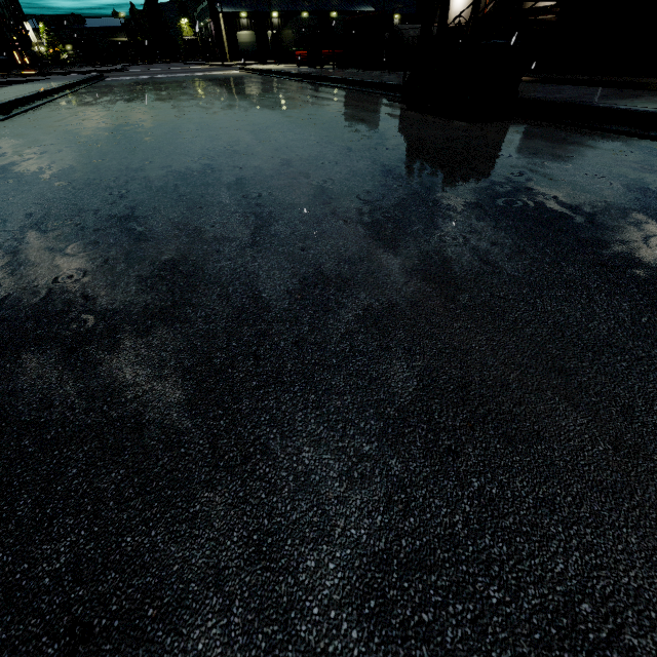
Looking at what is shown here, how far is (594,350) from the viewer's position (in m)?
1.58

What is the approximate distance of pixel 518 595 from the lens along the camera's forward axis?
89cm

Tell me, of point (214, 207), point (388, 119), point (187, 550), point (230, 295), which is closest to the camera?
point (187, 550)

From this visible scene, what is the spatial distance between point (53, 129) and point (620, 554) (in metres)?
10.7

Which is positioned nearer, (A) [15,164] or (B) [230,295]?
(B) [230,295]

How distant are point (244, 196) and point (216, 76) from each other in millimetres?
26750

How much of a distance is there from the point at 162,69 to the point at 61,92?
36357 mm

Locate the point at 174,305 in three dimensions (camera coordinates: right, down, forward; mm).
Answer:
(-933, -140, 1984)

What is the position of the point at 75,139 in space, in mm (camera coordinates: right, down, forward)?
(-4872, -3646, 6324)

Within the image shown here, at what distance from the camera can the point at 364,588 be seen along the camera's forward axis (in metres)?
0.91

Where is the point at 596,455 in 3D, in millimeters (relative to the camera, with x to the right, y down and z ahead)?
(968, 457, 1185)

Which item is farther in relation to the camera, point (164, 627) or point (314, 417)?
point (314, 417)

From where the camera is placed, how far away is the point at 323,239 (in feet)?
8.56

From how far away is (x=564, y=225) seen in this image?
2670mm

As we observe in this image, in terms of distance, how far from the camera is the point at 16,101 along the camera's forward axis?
10625 mm

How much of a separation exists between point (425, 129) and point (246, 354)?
19.9ft

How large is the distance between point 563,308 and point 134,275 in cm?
270

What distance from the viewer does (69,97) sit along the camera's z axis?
13.9m

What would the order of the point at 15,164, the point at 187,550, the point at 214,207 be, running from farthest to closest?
the point at 15,164 > the point at 214,207 > the point at 187,550

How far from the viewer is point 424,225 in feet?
9.05

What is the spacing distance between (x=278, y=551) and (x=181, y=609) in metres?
0.28

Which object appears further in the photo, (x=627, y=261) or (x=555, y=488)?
(x=627, y=261)

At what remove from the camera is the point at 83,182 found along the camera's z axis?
4.06 meters
